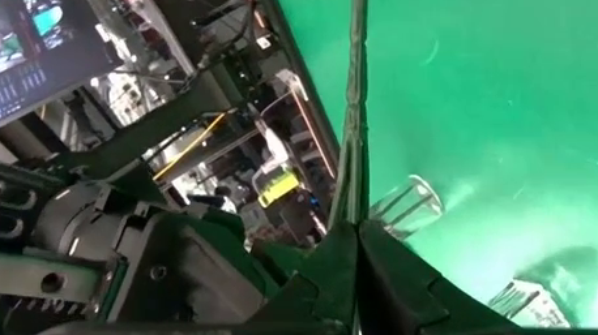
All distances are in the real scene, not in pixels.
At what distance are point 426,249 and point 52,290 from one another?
0.553 meters

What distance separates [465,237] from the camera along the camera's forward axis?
1.489 feet

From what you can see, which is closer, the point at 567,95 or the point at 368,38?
the point at 567,95

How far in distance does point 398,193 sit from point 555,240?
262 millimetres

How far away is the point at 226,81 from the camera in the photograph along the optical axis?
62.8 centimetres

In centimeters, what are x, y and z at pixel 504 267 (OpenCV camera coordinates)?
(20.3, 9.9, 40.8)

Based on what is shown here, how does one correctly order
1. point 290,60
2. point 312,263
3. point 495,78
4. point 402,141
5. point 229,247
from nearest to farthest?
point 312,263
point 229,247
point 495,78
point 402,141
point 290,60

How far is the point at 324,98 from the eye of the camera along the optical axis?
64.5cm

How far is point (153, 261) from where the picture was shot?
14.0 cm

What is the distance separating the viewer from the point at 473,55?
10.66 inches

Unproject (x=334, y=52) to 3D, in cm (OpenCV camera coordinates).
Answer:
(4.3, -13.6, 49.9)

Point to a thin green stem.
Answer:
[353, 67]

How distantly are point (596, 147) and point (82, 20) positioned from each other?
1.375 m

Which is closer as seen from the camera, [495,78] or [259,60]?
[495,78]

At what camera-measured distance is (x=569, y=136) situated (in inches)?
9.29

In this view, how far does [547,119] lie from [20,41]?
4.611ft

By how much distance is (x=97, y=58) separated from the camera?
119.2 centimetres

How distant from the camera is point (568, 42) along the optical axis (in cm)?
20.3
